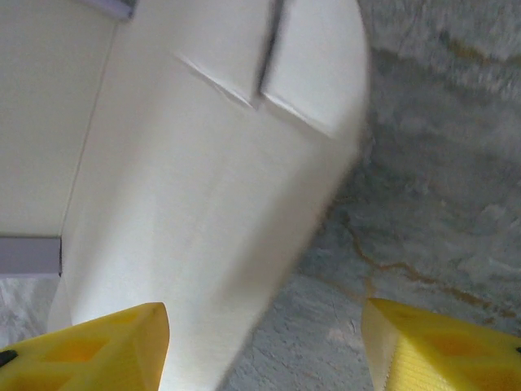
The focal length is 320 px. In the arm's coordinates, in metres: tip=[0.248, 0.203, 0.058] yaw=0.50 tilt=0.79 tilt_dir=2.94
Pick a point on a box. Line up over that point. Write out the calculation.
Box: pixel (203, 187)
Going straight down, the gripper lands at: (330, 286)
Gap right in the picture ≈ -0.062 m
Gap up in the picture ≈ 0.043 m
Picture right, in the arm's axes = (cos(yaw), sin(yaw)) = (cos(0.50), sin(0.50)) = (0.878, 0.479)
Picture up, in the arm's axes = (-sin(yaw), cos(yaw)) = (-0.479, 0.878)
Move = gap right × picture right + gap up × picture up = -0.062 × (0.878, 0.479) + 0.043 × (-0.479, 0.878) = (-0.075, 0.008) m
Target = tip + move = (0.248, 0.203) + (-0.075, 0.008) = (0.173, 0.211) m
Length of the move = √((-0.075)² + 0.008²) = 0.075 m
Already lined up (within 0.02 m)? 0.075 ≥ 0.02, so no
